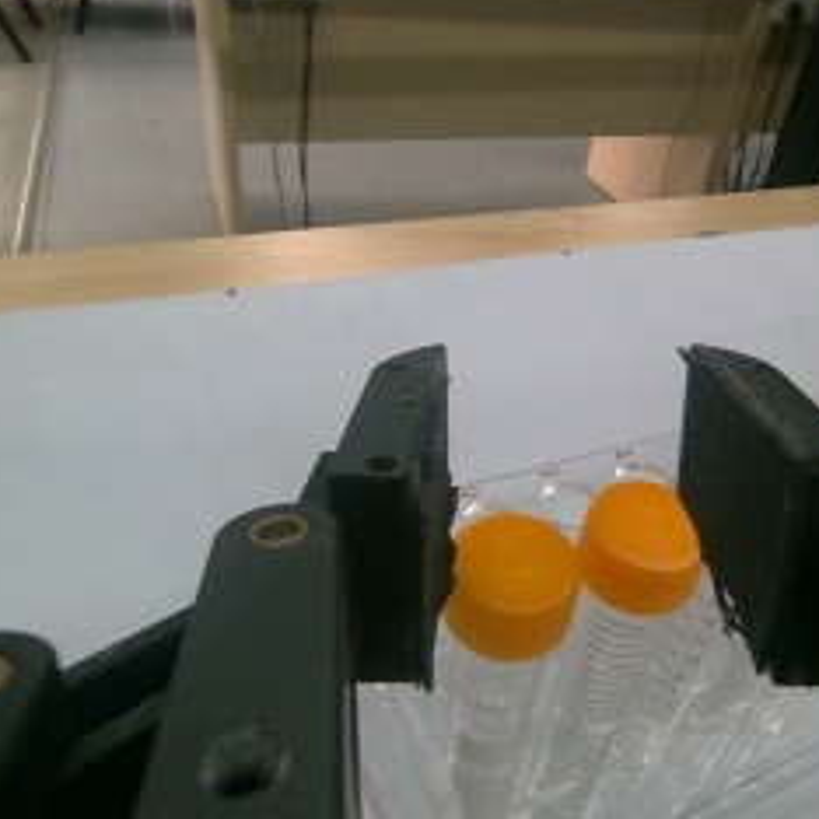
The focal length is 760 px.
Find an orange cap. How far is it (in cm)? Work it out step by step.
Position in the image: (509, 614)
Endpoints: (500, 660), (527, 516)
Apparent size = √((527 - 500)² + (660 - 516)²) = 147 px
Real size ≈ 2.2 cm
Depth = focal length × real size / apparent size = 760 × 2.2 / 147 = 11.4 cm
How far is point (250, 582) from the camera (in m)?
0.066
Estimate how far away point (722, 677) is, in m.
0.161
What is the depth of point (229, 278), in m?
0.441
